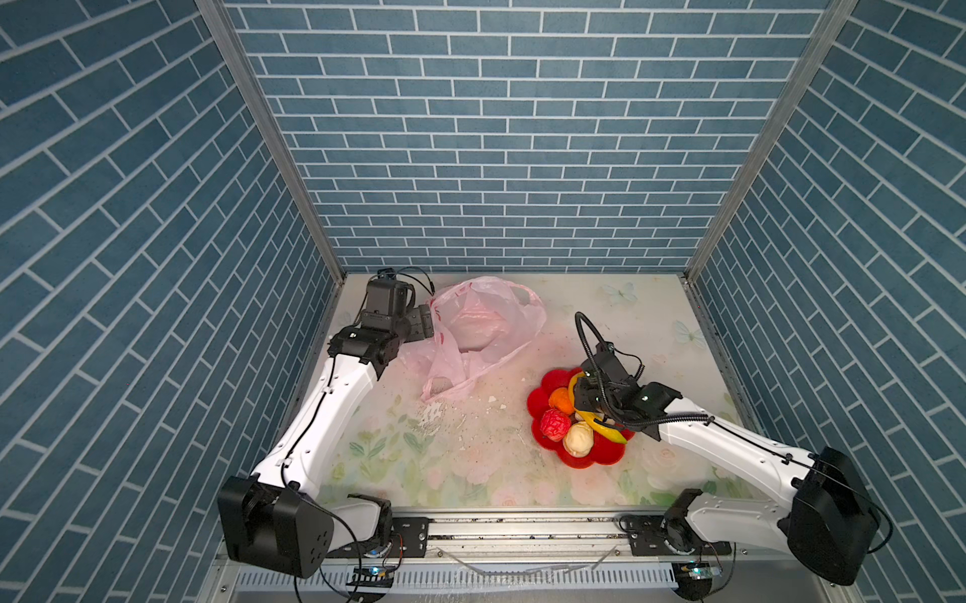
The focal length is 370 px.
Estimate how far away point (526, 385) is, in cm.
97.7
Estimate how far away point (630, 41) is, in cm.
76.4
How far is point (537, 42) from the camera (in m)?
0.761
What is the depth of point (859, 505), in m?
0.431
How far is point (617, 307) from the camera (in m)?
1.162
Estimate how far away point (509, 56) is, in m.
0.778
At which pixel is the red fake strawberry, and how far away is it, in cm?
(554, 423), 83.3 cm
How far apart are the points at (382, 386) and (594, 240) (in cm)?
76.2
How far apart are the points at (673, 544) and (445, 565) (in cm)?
44.7
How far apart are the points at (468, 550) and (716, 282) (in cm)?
101.7
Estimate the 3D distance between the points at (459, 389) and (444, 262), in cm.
52.4
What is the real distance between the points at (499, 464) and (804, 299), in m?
0.769
